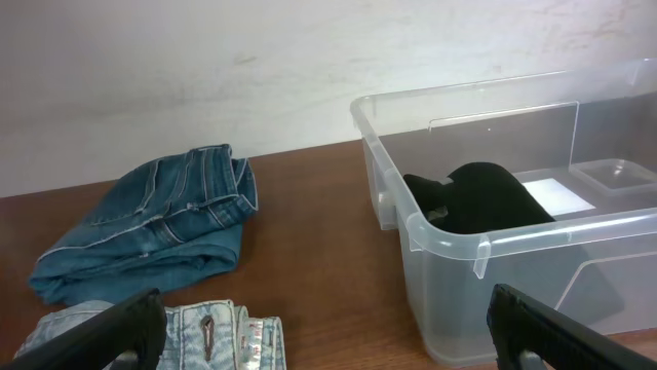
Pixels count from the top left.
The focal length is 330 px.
[request] Tell the distance of the fingers tips to the blue garment @ (x=156, y=239). Answer in a sentence.
[reply] From the end effector fingertips to the blue garment @ (x=156, y=239) it is 30.4cm.
[request] Tell the distance of the fingers tips to the black garment @ (x=487, y=201). Answer in a sentence.
[reply] From the end effector fingertips to the black garment @ (x=487, y=201) it is 26.6cm.
